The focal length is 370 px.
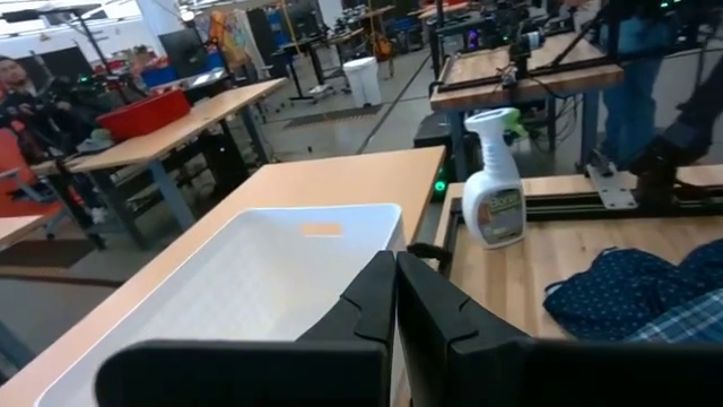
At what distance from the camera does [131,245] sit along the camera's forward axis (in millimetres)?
2967

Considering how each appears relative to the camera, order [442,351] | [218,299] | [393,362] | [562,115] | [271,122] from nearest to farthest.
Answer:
[442,351]
[393,362]
[218,299]
[562,115]
[271,122]

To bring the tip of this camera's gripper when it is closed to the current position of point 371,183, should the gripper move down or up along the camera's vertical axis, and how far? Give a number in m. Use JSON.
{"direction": "up", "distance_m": 0.088}

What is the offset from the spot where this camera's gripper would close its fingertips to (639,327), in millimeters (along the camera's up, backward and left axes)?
(-135, -355, -344)

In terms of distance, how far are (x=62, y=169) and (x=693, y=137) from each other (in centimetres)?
342.5

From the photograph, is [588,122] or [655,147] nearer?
[655,147]

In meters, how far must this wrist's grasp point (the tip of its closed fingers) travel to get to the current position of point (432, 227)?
0.778

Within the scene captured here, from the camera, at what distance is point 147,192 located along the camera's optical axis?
309.3cm

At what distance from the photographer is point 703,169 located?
28.86 inches

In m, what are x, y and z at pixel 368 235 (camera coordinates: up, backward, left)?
(-0.042, -0.545, -0.007)

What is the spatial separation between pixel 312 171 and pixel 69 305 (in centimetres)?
223.7

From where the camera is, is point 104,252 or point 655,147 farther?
point 104,252

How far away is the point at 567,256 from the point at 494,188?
17.4 cm

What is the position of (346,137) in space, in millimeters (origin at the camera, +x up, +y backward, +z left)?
(738, -3884, 192)

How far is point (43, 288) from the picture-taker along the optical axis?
271.4 centimetres

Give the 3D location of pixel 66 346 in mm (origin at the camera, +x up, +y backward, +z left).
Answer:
(-287, -745, 614)

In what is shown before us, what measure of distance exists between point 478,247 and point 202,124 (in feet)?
7.895

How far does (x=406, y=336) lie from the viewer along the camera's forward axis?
8.8cm

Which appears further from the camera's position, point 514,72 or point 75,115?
point 75,115

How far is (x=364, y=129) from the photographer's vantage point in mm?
3964

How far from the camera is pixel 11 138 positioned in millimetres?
2900

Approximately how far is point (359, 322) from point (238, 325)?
23.08 inches

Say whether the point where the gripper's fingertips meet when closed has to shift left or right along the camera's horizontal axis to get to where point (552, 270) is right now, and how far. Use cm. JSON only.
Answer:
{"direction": "right", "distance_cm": 31.1}

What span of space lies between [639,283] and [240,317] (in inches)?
23.79

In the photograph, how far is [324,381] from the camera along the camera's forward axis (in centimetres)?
3.5

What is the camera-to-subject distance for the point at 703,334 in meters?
0.418

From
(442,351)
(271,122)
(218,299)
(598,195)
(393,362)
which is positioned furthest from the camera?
(271,122)
